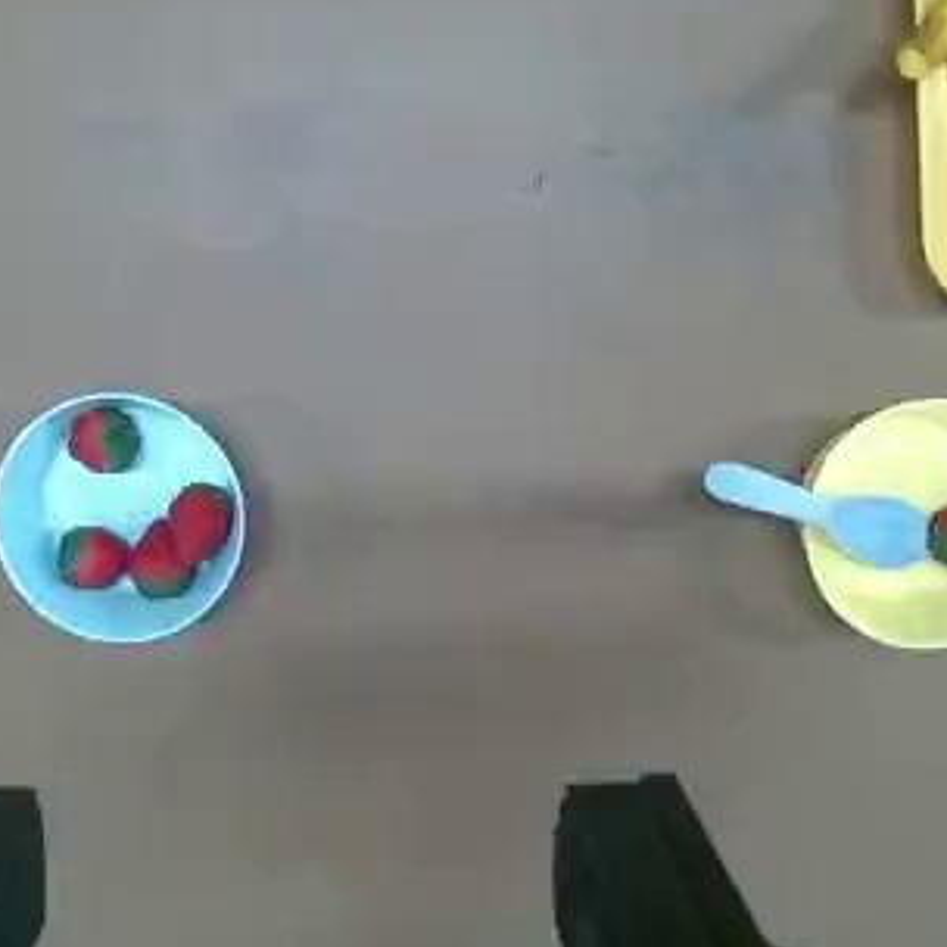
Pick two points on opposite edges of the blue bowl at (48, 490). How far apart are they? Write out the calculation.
True size ~ 11.9 cm
Edge pixels: (118, 394), (118, 640)
Apparent size = 640 - 394 = 246 px
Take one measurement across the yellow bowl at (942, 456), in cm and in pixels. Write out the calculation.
True size ~ 11.8 cm
Edge pixels: (929, 400), (929, 649)
Apparent size = 649 - 400 = 249 px
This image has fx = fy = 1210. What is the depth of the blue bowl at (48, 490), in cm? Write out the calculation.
Distance from the camera = focal length * true size / apparent size = 1210 * 11.9 / 246 = 58.5 cm
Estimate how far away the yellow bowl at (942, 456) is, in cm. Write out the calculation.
Distance from the camera = focal length * true size / apparent size = 1210 * 11.8 / 249 = 57.3 cm
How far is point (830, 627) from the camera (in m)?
0.617
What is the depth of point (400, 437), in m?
0.607
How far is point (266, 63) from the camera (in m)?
0.585
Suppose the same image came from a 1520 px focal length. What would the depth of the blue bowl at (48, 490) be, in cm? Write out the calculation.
Distance from the camera = focal length * true size / apparent size = 1520 * 11.9 / 246 = 73.5 cm
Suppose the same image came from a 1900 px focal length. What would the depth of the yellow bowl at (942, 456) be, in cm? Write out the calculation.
Distance from the camera = focal length * true size / apparent size = 1900 * 11.8 / 249 = 90.0 cm
